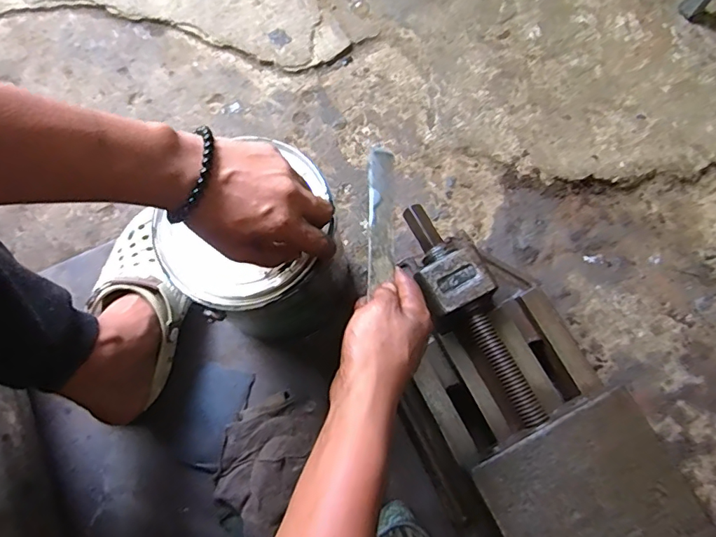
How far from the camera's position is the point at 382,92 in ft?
2.395

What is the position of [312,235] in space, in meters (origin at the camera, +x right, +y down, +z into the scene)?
(-0.034, -0.025, 0.368)

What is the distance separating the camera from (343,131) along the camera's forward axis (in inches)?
27.93

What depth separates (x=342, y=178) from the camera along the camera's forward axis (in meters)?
0.688

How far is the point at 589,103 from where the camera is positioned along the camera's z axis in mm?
703

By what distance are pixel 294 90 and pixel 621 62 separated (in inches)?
19.23

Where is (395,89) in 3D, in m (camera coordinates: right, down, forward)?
(0.056, -0.269, 0.730)

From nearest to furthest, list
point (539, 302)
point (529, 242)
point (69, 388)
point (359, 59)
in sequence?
point (69, 388) → point (539, 302) → point (529, 242) → point (359, 59)

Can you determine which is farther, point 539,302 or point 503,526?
point 539,302

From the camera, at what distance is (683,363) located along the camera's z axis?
62.3 cm

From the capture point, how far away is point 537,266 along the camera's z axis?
0.653 metres

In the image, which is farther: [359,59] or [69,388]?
[359,59]

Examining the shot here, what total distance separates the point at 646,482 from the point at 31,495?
0.601 meters

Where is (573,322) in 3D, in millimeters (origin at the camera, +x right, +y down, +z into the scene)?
(281, 70, 633)

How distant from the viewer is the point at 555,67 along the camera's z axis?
72.1cm

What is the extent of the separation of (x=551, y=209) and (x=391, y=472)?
0.411m

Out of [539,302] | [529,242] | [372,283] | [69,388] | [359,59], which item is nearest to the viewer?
[372,283]

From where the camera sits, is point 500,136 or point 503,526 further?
point 500,136

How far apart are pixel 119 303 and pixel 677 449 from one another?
681 mm

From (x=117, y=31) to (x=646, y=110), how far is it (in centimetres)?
81.0

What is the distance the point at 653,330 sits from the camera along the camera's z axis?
0.634 m

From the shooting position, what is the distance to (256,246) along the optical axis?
35.7 cm

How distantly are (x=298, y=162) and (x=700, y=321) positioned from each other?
57.1cm
